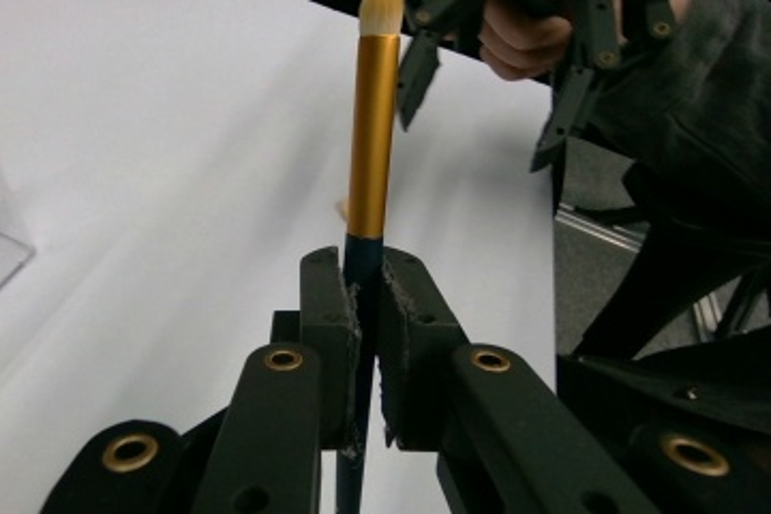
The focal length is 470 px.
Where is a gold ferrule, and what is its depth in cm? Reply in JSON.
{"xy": [378, 48], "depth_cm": 8.6}
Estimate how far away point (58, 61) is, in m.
0.36
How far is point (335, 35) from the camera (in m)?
0.46
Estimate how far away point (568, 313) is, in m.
1.16
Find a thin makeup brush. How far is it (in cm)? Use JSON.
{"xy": [365, 228], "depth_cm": 9.2}
